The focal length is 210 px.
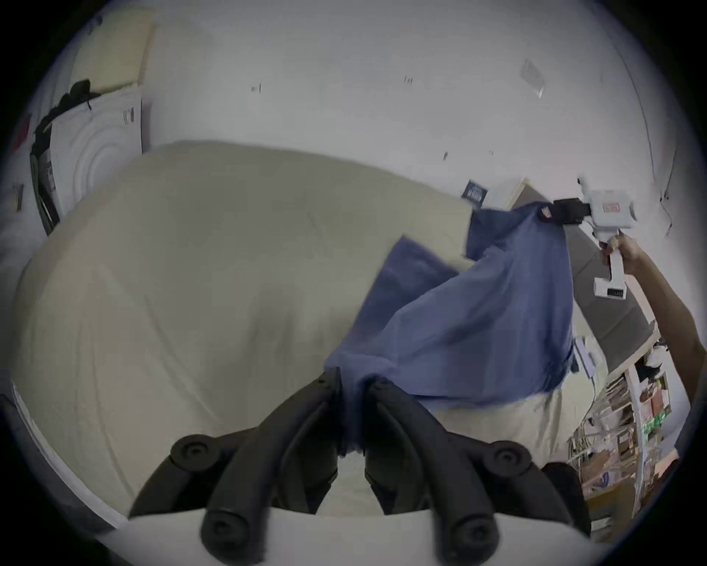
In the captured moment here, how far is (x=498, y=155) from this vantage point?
891 millimetres

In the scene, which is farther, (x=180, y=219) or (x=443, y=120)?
(x=443, y=120)

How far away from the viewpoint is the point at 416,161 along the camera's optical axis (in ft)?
3.084

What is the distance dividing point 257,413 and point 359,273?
0.251 m

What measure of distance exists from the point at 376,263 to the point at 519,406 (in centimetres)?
37.4

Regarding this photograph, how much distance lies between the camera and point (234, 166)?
1.678ft

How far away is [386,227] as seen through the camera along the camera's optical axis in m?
0.477

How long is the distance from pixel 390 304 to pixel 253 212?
31.3 cm

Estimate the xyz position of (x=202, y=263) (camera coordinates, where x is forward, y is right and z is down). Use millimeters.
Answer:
(257, -225, -31)

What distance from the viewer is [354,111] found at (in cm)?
73.5

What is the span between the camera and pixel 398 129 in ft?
2.663

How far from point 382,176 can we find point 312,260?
67.1 cm

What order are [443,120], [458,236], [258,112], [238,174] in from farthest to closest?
[443,120] → [258,112] → [458,236] → [238,174]

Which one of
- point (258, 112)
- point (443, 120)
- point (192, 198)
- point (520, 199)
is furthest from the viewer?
point (520, 199)

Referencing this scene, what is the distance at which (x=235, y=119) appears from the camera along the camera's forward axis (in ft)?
2.192

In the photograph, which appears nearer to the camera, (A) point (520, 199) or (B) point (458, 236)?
(B) point (458, 236)

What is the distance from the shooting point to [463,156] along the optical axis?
91.4 centimetres

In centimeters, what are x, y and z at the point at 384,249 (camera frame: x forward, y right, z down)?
(41.3, 6.1, -7.0)

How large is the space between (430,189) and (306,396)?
3.512 ft

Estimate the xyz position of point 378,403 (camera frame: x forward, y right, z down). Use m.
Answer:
(0.078, 0.010, 0.050)

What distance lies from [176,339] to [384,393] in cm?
23.9

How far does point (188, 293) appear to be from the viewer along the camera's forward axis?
8.66 inches
